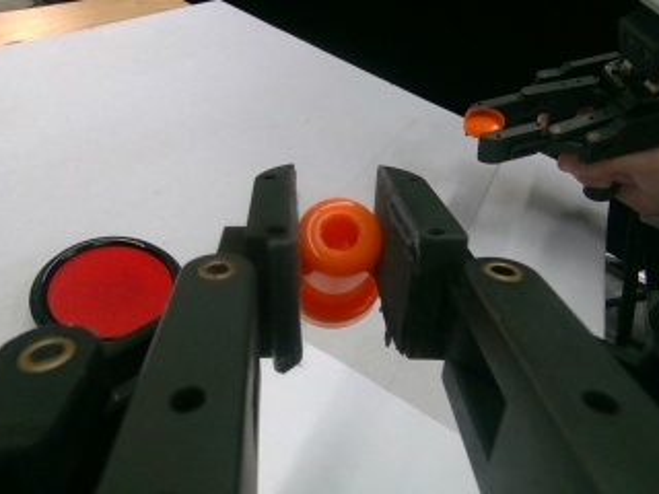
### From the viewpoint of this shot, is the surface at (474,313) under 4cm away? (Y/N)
N.

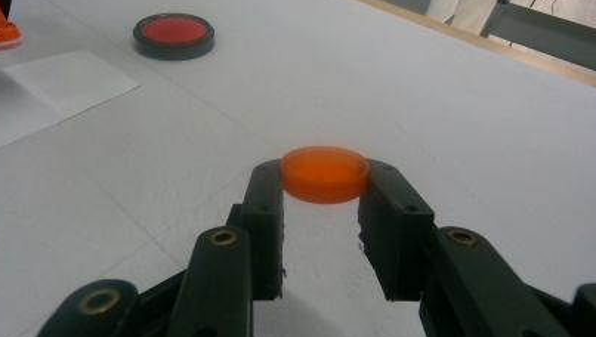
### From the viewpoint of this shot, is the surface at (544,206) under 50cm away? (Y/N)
Y.

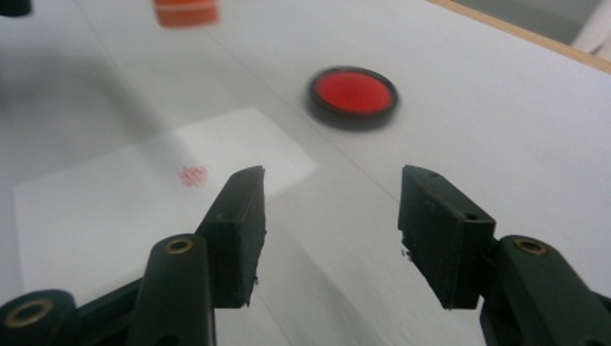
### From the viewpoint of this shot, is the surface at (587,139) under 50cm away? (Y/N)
Y.

